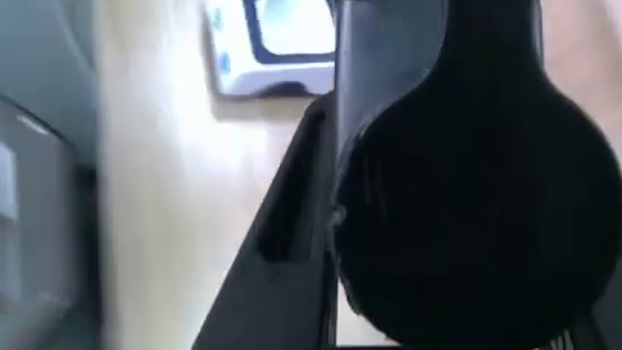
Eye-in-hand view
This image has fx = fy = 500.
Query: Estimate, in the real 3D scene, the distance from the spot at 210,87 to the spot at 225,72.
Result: around 28 millimeters
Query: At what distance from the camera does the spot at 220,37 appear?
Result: around 444 millimeters
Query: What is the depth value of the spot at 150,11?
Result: around 458 millimeters
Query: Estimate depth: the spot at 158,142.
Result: around 429 millimeters
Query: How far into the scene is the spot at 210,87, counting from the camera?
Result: around 460 millimeters
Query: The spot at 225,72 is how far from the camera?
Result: around 439 millimeters
